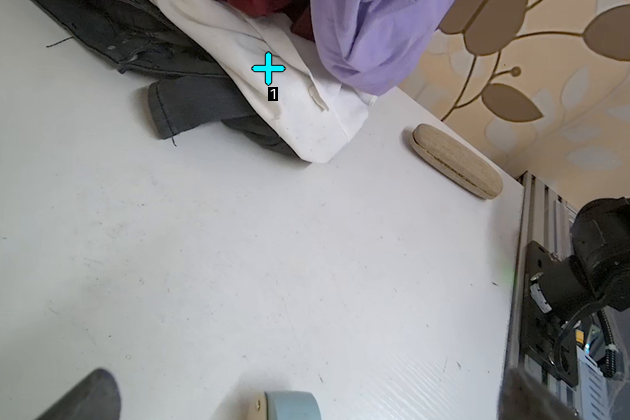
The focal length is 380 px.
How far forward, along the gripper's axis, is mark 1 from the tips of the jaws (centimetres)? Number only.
34.6
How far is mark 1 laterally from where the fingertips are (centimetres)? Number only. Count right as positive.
-4.0
